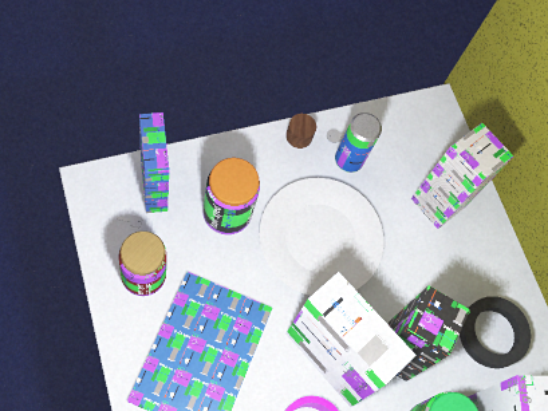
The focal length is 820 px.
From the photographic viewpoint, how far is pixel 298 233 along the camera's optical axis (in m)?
1.385

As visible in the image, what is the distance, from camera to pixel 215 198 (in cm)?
125.7

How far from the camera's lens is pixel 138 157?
55.16 inches

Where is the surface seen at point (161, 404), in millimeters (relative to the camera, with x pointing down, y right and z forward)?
(299, -169, 1249)

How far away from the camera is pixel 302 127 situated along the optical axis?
4.646 ft

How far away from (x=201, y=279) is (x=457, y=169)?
442 millimetres

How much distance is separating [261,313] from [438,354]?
305 mm

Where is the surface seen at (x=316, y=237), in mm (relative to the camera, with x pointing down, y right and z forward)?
(54, 72, 1387)

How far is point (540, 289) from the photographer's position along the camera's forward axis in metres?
1.409

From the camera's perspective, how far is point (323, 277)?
1.358 m

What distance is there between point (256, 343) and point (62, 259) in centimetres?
106.2

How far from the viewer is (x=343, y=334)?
1.113 m

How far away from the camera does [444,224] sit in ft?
4.690

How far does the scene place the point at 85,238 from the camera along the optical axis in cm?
133.7

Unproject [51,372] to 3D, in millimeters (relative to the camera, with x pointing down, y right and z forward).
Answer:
(423, -564, 2103)
